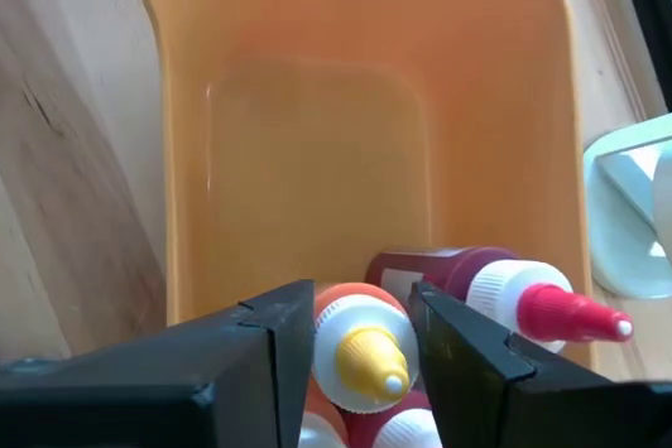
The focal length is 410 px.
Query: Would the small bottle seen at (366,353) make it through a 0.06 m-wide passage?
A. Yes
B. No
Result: A. Yes
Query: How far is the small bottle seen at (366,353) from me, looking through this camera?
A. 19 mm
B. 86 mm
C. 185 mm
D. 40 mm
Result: B. 86 mm
